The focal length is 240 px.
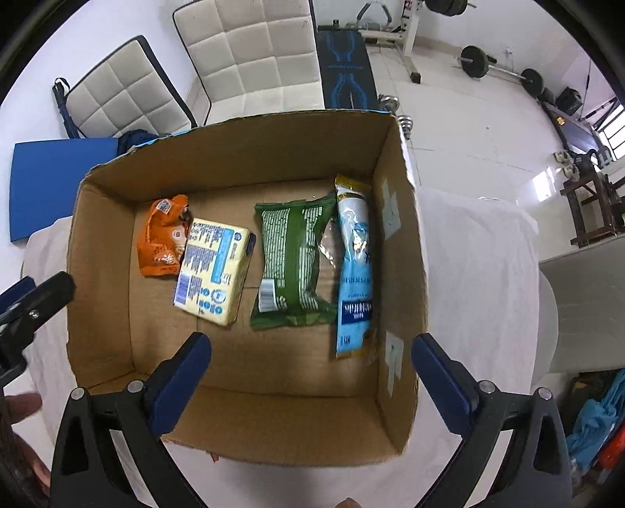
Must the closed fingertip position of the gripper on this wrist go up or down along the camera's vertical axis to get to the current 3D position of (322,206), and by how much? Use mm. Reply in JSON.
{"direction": "up", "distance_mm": 89}

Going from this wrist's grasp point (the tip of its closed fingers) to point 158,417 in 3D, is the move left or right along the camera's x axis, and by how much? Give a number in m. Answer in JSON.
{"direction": "left", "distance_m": 0.049}

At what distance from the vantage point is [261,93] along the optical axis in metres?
0.647

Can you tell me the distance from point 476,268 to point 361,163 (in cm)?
17.5

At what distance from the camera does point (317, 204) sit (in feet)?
0.696

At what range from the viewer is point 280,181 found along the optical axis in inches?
9.76

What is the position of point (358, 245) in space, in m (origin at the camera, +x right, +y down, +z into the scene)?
(0.040, -0.017, 0.207)

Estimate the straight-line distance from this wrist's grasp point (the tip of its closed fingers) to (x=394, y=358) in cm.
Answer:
8.8

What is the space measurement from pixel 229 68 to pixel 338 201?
71.3cm

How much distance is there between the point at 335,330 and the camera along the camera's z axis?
0.762ft

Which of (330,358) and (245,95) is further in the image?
(245,95)

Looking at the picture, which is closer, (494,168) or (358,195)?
(358,195)

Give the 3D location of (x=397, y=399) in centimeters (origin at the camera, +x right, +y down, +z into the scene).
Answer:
(6.5, 10.2, 15.3)

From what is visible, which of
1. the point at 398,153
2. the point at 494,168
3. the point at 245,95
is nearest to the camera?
the point at 398,153

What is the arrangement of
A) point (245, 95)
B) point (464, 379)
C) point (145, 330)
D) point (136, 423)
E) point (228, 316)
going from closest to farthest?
point (136, 423) < point (464, 379) < point (228, 316) < point (145, 330) < point (245, 95)

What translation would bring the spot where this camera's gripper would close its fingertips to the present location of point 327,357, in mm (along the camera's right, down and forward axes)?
(14, 56, 100)

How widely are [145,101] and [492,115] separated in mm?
1870

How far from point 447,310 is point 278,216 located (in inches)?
7.86

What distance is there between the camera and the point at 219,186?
0.828 feet

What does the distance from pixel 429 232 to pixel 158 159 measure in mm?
288

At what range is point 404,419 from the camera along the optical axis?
13.2 cm

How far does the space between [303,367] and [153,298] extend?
200 mm

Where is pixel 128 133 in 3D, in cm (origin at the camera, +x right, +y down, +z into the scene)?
(-63.5, -45.4, 55.6)

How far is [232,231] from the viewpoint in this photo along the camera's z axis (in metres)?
0.206

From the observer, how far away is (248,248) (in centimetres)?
22.4

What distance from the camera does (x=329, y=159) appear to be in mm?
205

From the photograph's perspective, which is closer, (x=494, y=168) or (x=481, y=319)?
(x=481, y=319)
